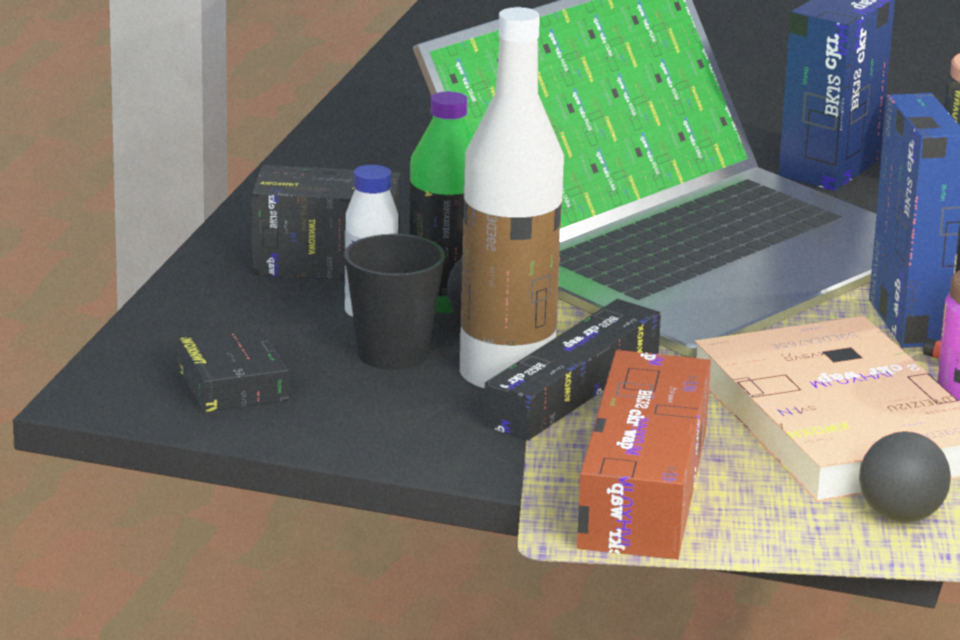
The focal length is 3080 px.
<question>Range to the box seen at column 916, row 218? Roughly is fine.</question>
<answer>247 cm</answer>
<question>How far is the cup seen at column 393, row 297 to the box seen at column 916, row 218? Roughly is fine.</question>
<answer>43 cm</answer>
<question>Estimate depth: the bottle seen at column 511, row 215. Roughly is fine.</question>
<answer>236 cm</answer>
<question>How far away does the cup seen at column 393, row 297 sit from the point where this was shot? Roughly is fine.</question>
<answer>242 cm</answer>
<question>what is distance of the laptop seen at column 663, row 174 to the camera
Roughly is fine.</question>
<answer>275 cm</answer>
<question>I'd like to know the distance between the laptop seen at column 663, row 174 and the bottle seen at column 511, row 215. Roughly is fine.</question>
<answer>42 cm</answer>
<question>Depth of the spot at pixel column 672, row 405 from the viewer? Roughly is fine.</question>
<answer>228 cm</answer>
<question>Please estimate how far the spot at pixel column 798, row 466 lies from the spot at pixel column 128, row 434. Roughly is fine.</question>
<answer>51 cm</answer>
